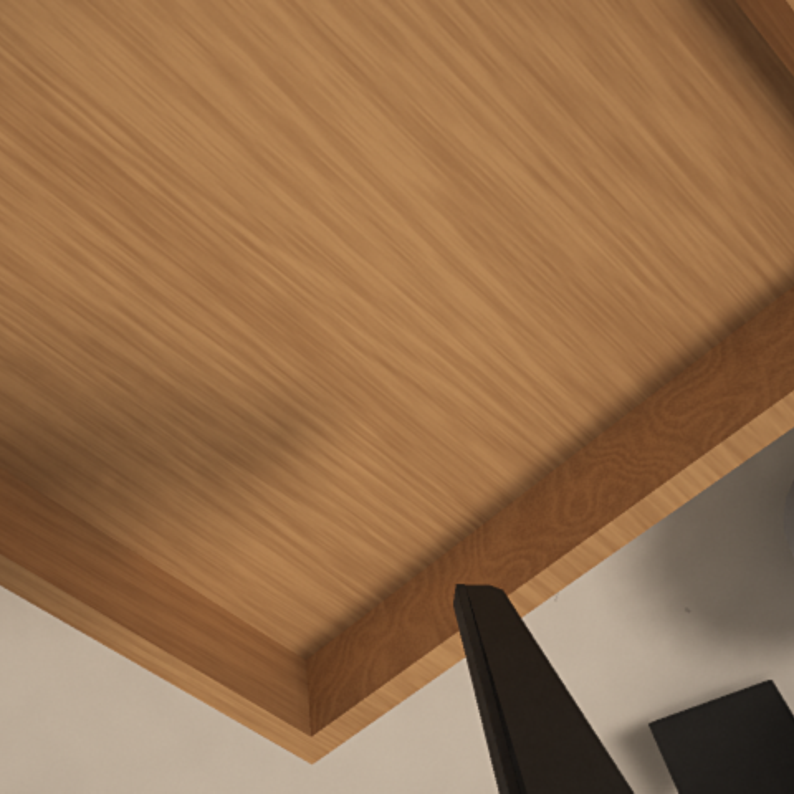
- fingers-to-block at pixel (741, 746) vertical offset, tool frame (centimeters; positive means up): -10.2
- TCP to the block at pixel (741, 746) along tool axis (centimeters): 5.1
- the tray at pixel (260, 288) relative to gripper (centimeters; positive means right and up and forward): [0.9, 2.3, 6.1]
- claw tip to the spot at pixel (422, 153) distance (centimeters): 8.8
- the spot at pixel (553, 280) depth (centimeters): 18.3
- gripper aim correction toward the spot at pixel (553, 280) (centimeters; count right and up as positive): [6.7, 2.4]
- required lateral move for the block at pixel (741, 746): right
